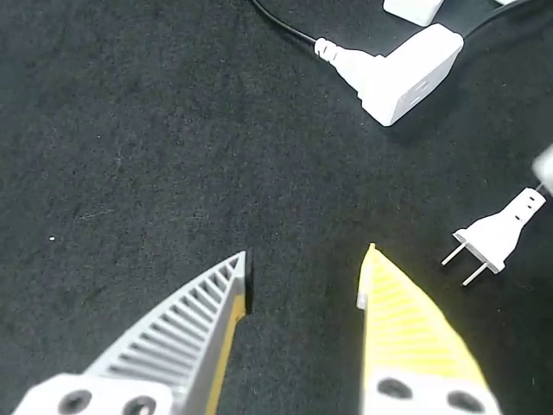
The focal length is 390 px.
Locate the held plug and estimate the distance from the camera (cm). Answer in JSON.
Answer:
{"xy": [492, 241], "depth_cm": 17.5}

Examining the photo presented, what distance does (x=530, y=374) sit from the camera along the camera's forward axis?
17.1cm

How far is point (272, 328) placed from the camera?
18.3cm

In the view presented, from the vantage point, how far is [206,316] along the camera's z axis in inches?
3.88

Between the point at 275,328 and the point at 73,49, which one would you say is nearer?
the point at 275,328

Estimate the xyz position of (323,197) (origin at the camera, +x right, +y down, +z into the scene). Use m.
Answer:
(0.029, -0.002, 0.200)

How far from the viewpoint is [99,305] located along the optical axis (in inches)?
7.56

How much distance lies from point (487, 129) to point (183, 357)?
0.632 ft

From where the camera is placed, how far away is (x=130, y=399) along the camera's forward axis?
7.1 centimetres

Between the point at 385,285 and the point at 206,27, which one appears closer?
the point at 385,285

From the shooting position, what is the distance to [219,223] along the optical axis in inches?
7.86

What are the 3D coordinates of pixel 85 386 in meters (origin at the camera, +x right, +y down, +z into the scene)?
(-0.034, 0.034, 0.073)

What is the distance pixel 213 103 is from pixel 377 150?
0.09 metres

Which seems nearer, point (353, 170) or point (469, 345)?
point (469, 345)

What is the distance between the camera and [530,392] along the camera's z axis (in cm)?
16.9

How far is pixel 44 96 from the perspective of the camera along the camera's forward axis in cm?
22.8

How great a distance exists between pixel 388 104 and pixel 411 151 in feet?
0.10

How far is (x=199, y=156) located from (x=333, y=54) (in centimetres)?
9.0
